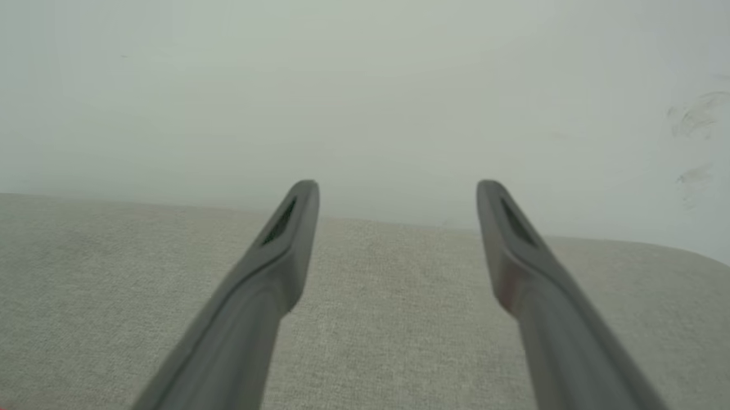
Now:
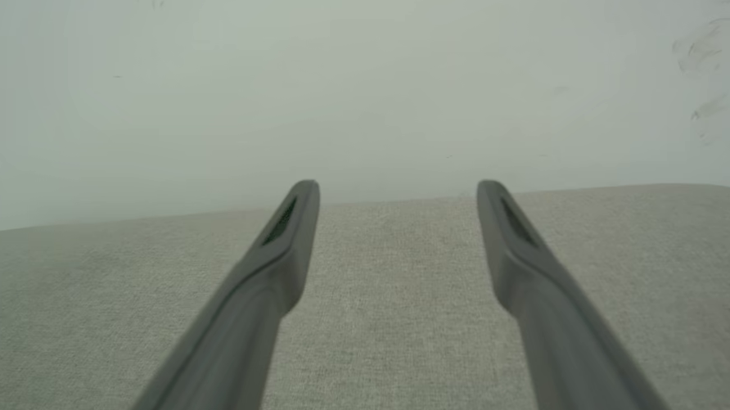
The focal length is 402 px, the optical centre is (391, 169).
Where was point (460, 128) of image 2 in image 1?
[455, 159]
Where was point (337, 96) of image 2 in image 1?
[340, 110]
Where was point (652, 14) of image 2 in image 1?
[653, 78]
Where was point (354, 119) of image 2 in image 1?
[354, 134]
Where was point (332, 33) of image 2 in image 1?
[345, 49]
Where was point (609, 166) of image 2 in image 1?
[592, 216]
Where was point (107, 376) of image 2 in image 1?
[77, 367]
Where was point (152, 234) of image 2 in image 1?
[137, 222]
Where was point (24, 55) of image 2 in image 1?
[34, 21]
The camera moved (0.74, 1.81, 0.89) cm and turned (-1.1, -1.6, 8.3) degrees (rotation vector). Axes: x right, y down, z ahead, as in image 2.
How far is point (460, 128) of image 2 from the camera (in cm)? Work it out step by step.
Match in image 1: (455, 159)
Lens distortion: small
Without the rotation = (455, 159) rotated by (1.1, 1.6, -8.3) degrees = (464, 141)
Disparity in y = 141 - 128 = 13 px
Pixels from centre = 141 - 169 = -28 px
Depth = (focal length × move down - pixels from centre × move ahead) / disparity = (402 × 1.81 - (-28) × 0.89) / 13 = (727.62 - (-24.92)) / 13 = 752.54 / 13 = 57.9 cm
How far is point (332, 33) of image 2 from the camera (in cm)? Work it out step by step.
Match in image 1: (345, 49)
Lens distortion: small
Without the rotation = (345, 49) rotated by (1.1, 1.6, -8.3) degrees = (339, 48)
Disparity in y = 48 - 33 = 15 px
Pixels from centre = 48 - 169 = -121 px
Depth = (focal length × move down - pixels from centre × move ahead) / disparity = (402 × 1.81 - (-121) × 0.89) / 15 = (727.62 - (-107.69)) / 15 = 835.31 / 15 = 55.7 cm
